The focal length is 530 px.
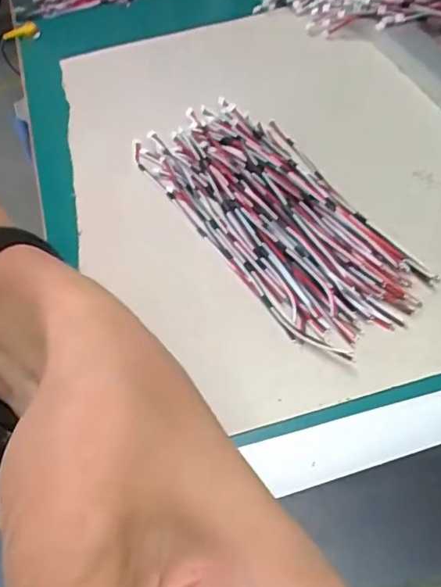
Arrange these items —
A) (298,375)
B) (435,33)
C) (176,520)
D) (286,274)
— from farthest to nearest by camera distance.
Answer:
(435,33)
(286,274)
(298,375)
(176,520)

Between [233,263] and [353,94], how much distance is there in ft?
1.17

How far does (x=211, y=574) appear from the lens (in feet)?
0.36

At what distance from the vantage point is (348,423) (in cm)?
24.9

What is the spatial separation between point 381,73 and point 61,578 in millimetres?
548

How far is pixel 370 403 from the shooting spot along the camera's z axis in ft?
0.84

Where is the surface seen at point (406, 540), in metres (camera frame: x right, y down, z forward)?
(0.067, 0.088, 0.185)

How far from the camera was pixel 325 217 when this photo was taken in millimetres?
345

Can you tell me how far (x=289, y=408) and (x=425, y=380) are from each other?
0.228 feet

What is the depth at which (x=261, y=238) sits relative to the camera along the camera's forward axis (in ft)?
1.12

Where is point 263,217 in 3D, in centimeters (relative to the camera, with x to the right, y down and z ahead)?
(2.9, -5.0, 35.1)

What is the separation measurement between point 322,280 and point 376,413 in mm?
88

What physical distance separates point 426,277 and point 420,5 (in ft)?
1.07

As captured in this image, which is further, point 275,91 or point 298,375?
point 275,91

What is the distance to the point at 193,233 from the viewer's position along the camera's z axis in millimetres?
365

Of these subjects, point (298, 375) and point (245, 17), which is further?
point (245, 17)

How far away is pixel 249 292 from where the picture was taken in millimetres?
316

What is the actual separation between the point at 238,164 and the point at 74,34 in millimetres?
359

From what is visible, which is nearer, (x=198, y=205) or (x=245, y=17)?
(x=198, y=205)

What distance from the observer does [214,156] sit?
0.40 meters

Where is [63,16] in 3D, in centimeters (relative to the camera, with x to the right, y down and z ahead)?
(-19.1, -33.8, 65.4)

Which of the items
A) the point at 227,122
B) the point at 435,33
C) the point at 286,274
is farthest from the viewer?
the point at 435,33

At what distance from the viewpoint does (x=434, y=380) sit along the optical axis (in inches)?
10.22
